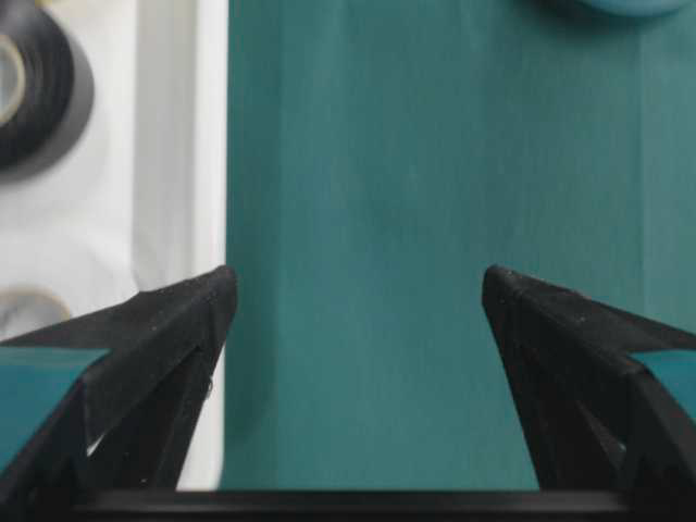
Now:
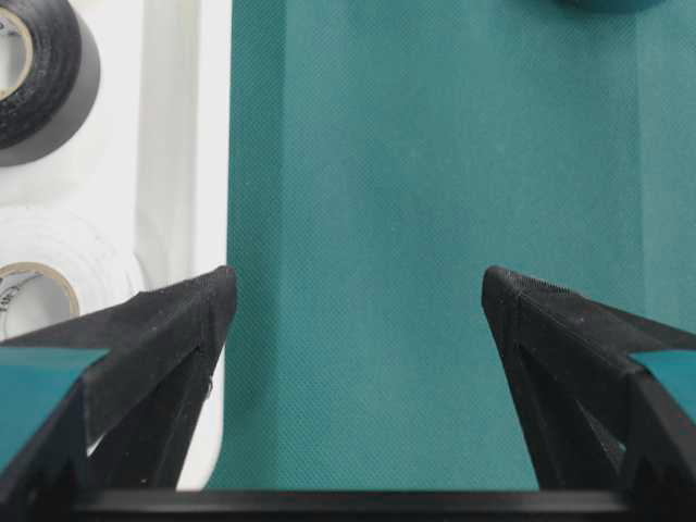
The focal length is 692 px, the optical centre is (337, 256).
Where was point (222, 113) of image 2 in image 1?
[219, 137]
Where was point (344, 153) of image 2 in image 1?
[343, 171]
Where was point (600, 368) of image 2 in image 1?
on the gripper
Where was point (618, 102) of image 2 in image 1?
[620, 120]
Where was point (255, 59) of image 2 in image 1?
[253, 74]
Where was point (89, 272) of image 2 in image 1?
[87, 294]
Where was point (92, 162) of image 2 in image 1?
[89, 179]
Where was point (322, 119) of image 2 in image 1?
[321, 136]
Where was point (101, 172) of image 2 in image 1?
[98, 189]
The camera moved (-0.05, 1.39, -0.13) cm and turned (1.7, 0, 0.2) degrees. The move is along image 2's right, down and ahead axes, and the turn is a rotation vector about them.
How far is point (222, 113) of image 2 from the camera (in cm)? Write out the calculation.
Same point in image 1: (219, 137)
Lens distortion: small
Corrected for the turn = (219, 137) rotated by (-1.7, 0, -0.2) degrees = (219, 158)
Parallax in y = 158 - 113 = 45 px
Pixels from centre = 158 - 256 = -98 px
Depth = (focal length * move down - pixels from centre * move ahead) / parallax = (692 * 1.39 - (-98) * (-0.13)) / 45 = (961.88 - 12.74) / 45 = 949.14 / 45 = 21.1 cm
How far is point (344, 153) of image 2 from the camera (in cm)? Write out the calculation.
Same point in image 1: (343, 171)
Lens distortion: small
Corrected for the turn = (343, 171) rotated by (-1.7, 0, -0.2) degrees = (343, 192)
Parallax in y = 192 - 153 = 39 px
Pixels from centre = 192 - 256 = -64 px
Depth = (focal length * move down - pixels from centre * move ahead) / parallax = (692 * 1.39 - (-64) * (-0.13)) / 39 = (961.88 - 8.32) / 39 = 953.56 / 39 = 24.5 cm
